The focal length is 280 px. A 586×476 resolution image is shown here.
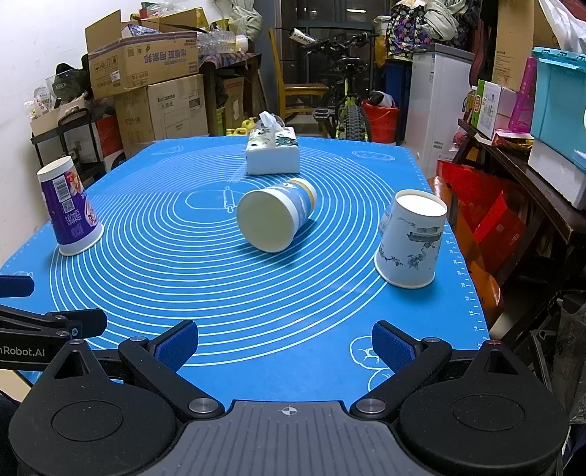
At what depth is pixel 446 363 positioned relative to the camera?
0.074m

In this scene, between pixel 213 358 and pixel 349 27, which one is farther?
pixel 349 27

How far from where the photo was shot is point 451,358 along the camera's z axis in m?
0.076

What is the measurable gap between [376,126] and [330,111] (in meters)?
0.947

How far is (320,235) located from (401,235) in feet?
0.368

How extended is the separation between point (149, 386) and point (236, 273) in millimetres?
225

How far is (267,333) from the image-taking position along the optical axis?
0.224 meters

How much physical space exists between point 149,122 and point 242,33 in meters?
1.124

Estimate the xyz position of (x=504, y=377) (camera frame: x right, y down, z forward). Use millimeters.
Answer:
(57, 36, 53)

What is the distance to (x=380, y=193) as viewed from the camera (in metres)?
0.426

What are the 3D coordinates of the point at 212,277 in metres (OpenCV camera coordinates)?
(-0.082, 0.039, 0.280)

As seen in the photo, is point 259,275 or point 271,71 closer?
point 259,275

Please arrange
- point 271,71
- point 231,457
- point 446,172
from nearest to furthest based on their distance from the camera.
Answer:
1. point 231,457
2. point 446,172
3. point 271,71

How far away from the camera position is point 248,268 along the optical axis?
29.1 centimetres

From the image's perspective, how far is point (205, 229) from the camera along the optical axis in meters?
0.349

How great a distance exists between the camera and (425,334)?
21.6 centimetres

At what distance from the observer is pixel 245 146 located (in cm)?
62.9

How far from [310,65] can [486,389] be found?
3.395 meters

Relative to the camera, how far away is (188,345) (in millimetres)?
115

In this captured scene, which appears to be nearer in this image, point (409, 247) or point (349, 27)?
point (409, 247)

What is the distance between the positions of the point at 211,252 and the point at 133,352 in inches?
9.60

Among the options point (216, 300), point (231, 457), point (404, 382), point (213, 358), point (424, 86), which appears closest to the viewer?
point (231, 457)

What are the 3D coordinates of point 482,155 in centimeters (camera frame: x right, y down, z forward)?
(87.0, -39.5, 106.1)
